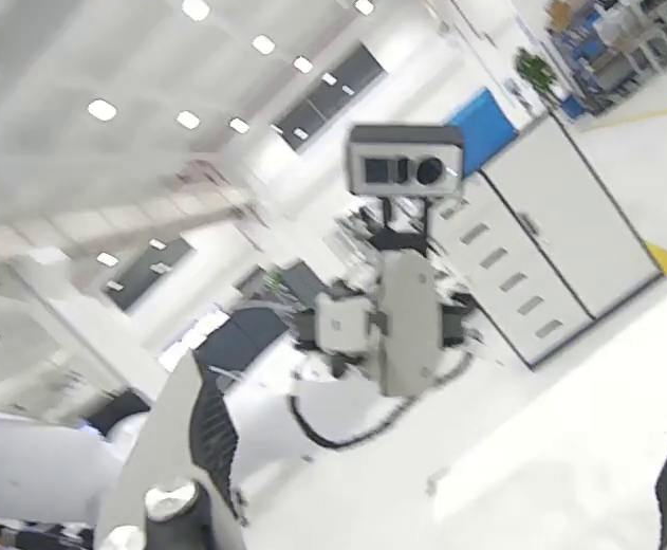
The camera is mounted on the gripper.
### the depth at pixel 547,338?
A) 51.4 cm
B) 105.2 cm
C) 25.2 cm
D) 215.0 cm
D)

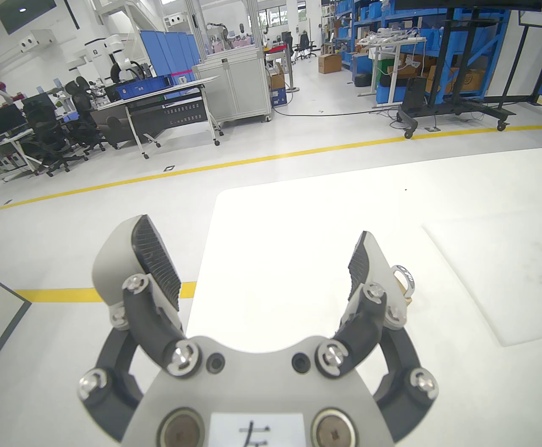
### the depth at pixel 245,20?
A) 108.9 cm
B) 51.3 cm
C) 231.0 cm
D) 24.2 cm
C)

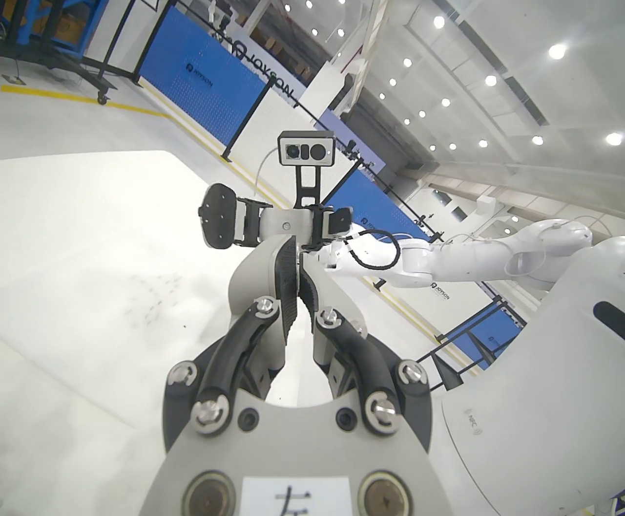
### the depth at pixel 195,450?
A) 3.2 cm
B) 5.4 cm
B)

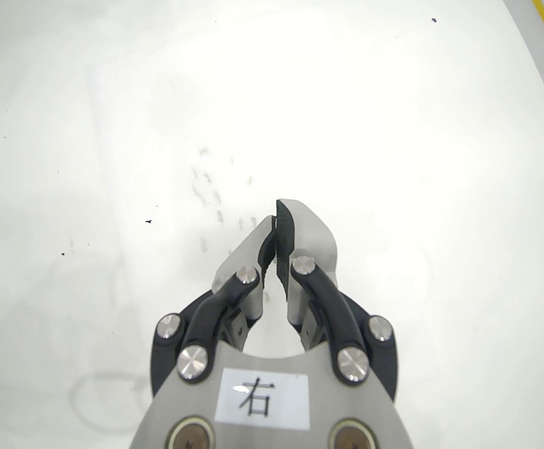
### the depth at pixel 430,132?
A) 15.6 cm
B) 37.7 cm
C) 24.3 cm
A)

